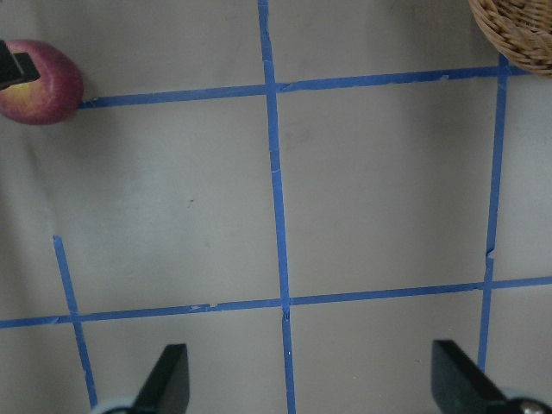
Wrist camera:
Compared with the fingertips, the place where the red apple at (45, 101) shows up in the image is higher.
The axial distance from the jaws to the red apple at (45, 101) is 19.7 cm.
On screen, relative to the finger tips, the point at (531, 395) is lower.
